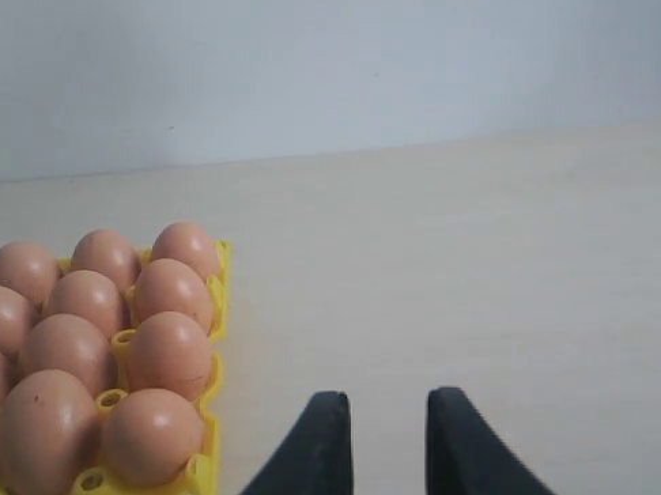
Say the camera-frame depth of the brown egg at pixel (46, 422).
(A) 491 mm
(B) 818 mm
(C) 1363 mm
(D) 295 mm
D
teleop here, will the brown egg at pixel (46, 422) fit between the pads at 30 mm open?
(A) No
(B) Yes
A
